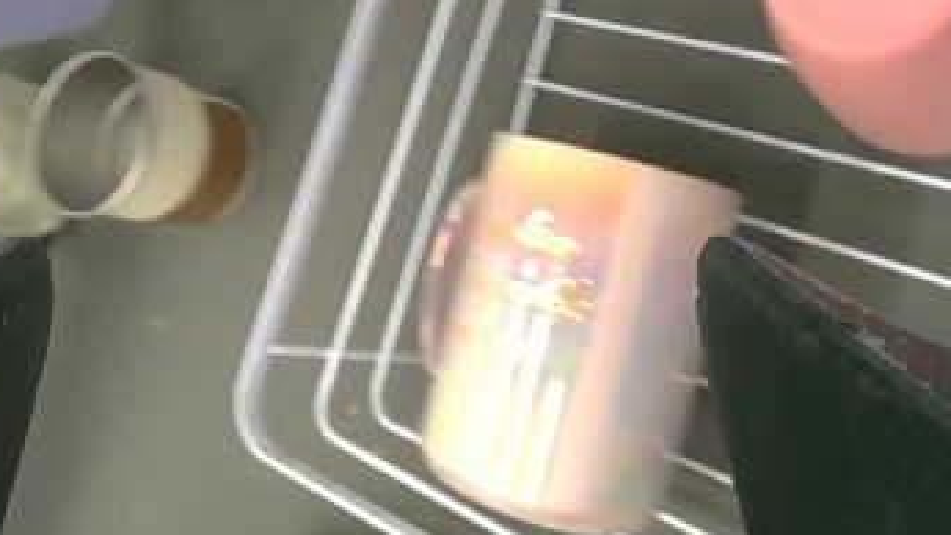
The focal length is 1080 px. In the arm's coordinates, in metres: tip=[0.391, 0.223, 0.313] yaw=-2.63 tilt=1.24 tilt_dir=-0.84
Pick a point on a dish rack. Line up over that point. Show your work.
Dish rack: at (356, 37)
Spot straight below the gripper: (810, 378)
Offset right in the picture: about -0.118 m
Offset up in the picture: about 0.115 m
Picture right, in the arm's axes = (cos(yaw), sin(yaw)) = (cos(-2.63), sin(-2.63)) = (-0.872, -0.490)
Picture up, in the arm's axes = (-sin(yaw), cos(yaw)) = (0.490, -0.872)
Move = offset right * picture right + offset up * picture up = -0.118 * (-0.872, -0.490) + 0.115 * (0.490, -0.872) = (0.159, -0.042) m
Goal = tip + move = (0.391, 0.223) + (0.159, -0.042) = (0.550, 0.181) m
Length of the move = sqrt(0.159^2 + (-0.042)^2) = 0.164 m
Lined up already (within 0.02 m)? 0.164 >= 0.02, so no
